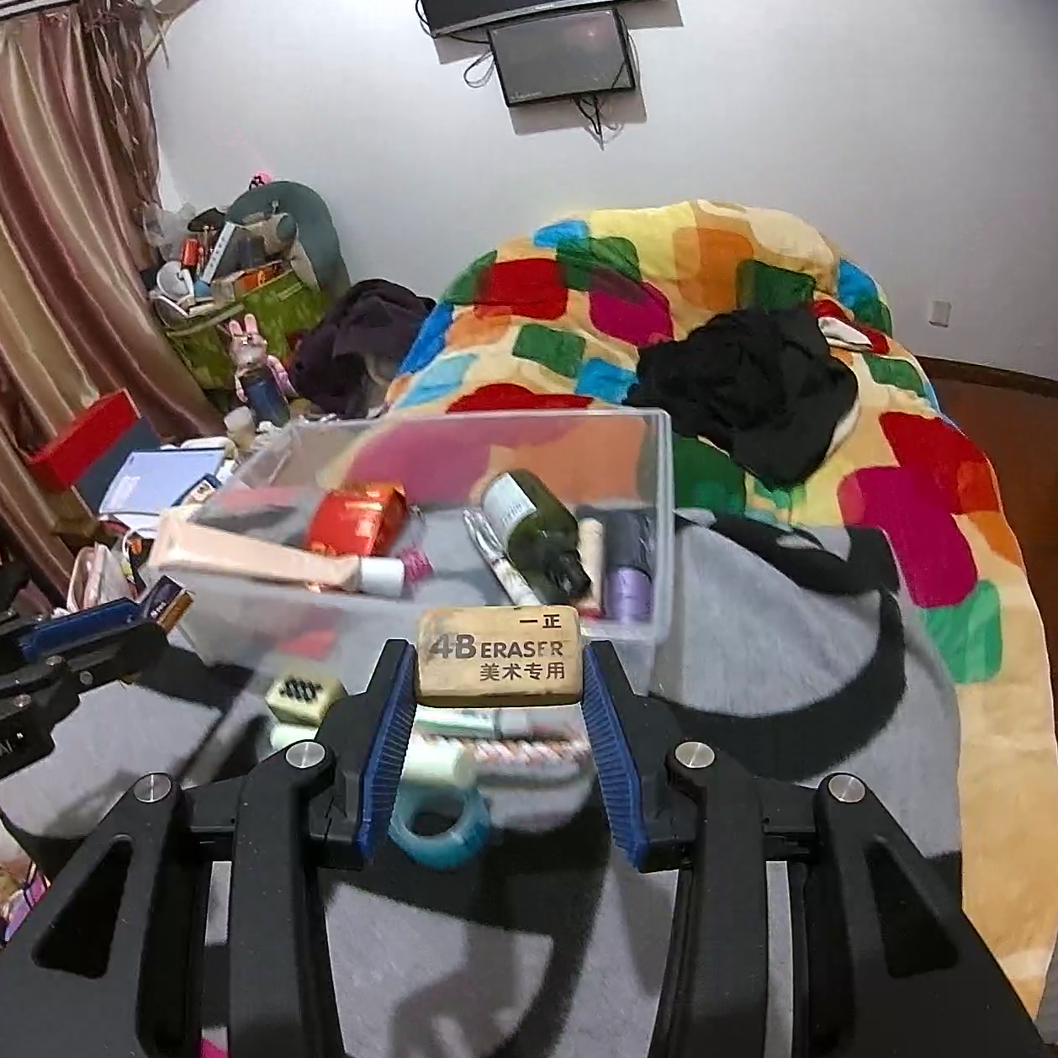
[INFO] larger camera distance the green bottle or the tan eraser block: the green bottle
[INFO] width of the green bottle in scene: 0.040 m
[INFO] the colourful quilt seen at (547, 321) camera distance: 0.747 m
